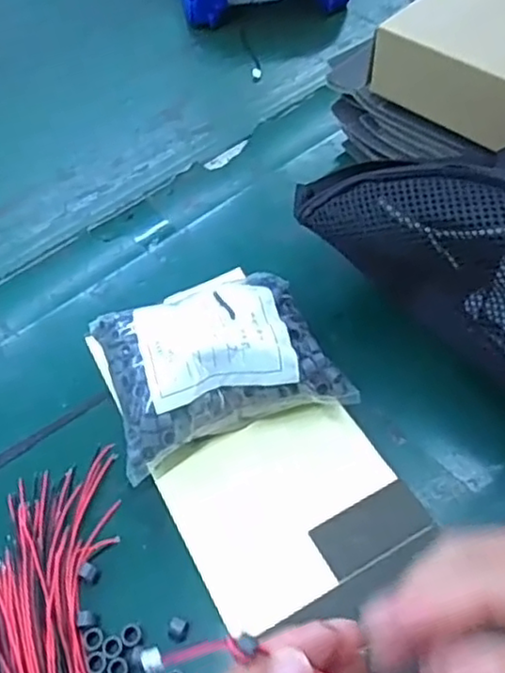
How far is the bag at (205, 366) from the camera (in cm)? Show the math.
Opposite edges: (126, 475), (355, 388)
Physical span ≈ 15.1 cm
Span in the image = √((355 − 126)² + (475 − 388)²) = 245 px
Focal length ≈ 660 px
Depth = focal length × physical span ÷ span in the image = 660 × 15.1 ÷ 245 = 40.7 cm
